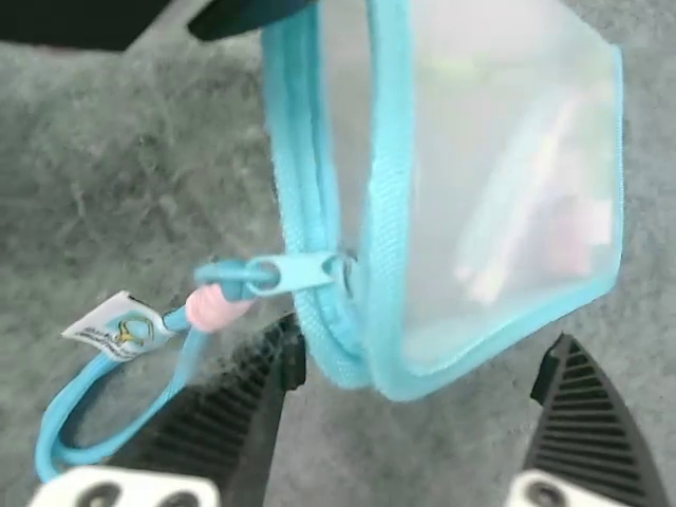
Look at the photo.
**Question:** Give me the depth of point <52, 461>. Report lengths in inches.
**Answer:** 6.9 in.

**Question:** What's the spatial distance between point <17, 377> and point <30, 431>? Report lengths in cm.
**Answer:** 2.1 cm.

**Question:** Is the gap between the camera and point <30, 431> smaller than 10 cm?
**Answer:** No.

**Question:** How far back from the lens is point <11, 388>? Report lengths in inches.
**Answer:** 6.9 in.

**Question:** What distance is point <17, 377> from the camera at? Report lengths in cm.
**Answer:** 17.5 cm.

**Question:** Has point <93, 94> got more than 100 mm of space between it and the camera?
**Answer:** Yes.

